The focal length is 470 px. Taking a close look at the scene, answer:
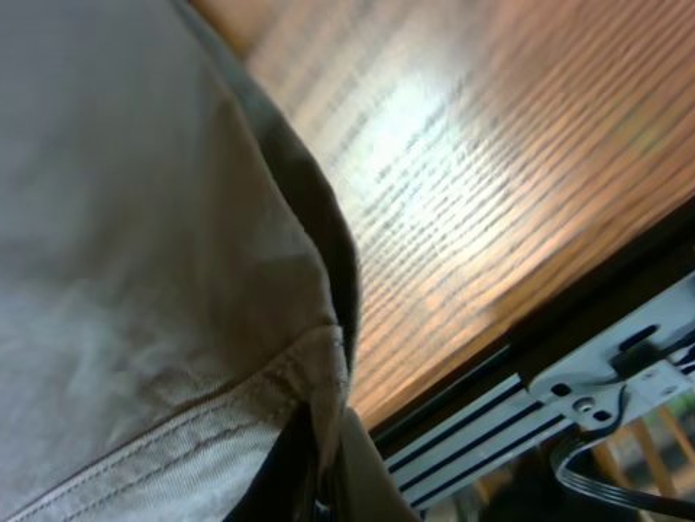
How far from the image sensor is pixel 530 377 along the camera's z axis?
213 mm

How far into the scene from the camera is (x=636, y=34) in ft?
0.470

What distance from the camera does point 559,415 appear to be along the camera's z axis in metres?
0.230

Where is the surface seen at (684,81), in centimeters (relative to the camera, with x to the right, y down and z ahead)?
(10.8, -5.8, 15.5)

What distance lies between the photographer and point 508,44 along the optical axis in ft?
0.455

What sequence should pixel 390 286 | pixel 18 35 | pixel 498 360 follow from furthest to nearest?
pixel 498 360 > pixel 390 286 > pixel 18 35

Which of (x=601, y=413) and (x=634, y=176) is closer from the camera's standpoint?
(x=634, y=176)

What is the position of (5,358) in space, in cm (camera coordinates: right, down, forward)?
(-13.0, 3.7, 17.1)

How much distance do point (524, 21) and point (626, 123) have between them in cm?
5.5

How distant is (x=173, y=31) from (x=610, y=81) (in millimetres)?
132

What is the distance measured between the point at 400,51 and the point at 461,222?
0.067 meters

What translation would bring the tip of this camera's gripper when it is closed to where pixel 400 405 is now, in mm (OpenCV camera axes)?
(32, 38, 144)

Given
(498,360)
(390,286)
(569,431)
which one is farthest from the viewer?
(569,431)

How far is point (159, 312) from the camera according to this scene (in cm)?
16.6

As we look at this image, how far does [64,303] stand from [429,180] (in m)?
0.136

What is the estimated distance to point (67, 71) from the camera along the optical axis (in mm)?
121

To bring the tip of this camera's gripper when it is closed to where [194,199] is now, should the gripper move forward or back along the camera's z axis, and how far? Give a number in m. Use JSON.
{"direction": "forward", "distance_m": 0.051}

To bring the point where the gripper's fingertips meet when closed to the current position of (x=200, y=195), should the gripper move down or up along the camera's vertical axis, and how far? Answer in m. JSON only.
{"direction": "up", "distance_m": 0.055}

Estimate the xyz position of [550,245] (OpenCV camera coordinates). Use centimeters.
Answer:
(8.0, -0.6, 18.8)

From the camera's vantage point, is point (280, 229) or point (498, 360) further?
point (498, 360)

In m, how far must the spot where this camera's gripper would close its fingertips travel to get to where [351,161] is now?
0.089

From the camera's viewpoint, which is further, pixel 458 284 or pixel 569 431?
pixel 569 431

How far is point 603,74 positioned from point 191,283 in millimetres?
149

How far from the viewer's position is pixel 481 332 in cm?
19.9

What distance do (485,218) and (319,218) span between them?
0.062 meters

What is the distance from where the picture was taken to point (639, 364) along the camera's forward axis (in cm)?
19.9

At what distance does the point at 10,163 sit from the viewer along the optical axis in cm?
13.4
